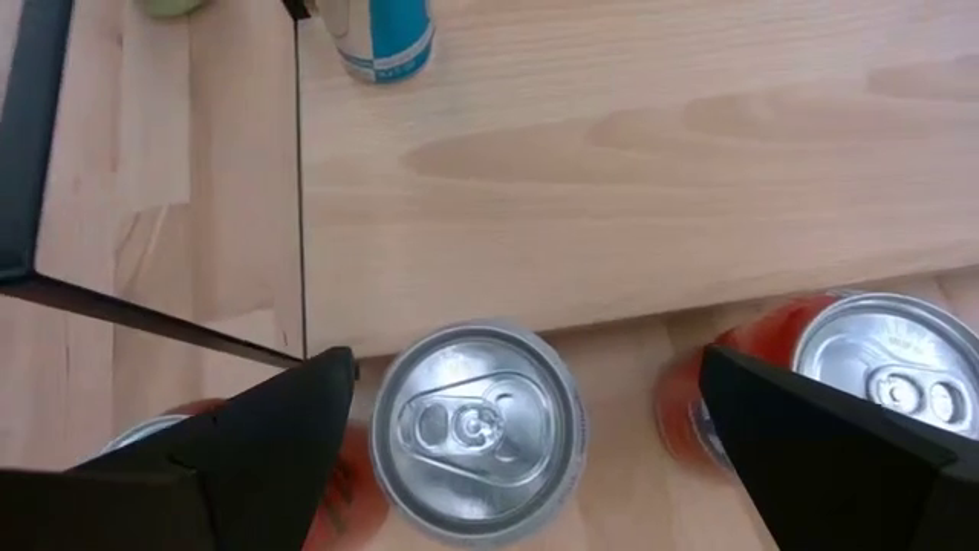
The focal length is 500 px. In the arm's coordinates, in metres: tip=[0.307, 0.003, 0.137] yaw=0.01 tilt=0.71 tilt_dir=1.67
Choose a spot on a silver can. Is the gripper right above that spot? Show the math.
Silver can: pixel (476, 429)
Spot straight below the gripper: (531, 381)
Offset right in the image ≈ -0.015 m
Offset up in the image ≈ -0.012 m
Image right, in the arm's axes = (cos(yaw), sin(yaw)) = (cos(0.01), sin(0.01)) = (1.000, 0.010)
Image up, in the arm's axes = (-sin(yaw), cos(yaw)) = (-0.010, 1.000)
Move = offset right · image right + offset up · image up = -0.015 · (1.000, 0.010) + (-0.012) · (-0.010, 1.000) = (-0.015, -0.012) m
Target = tip + move = (0.307, 0.003) + (-0.015, -0.012) = (0.292, -0.009) m
Length of the move = √((-0.015)² + (-0.012)²) = 0.019 m
Lined up (within 0.02 m)? 0.019 < 0.02, so yes
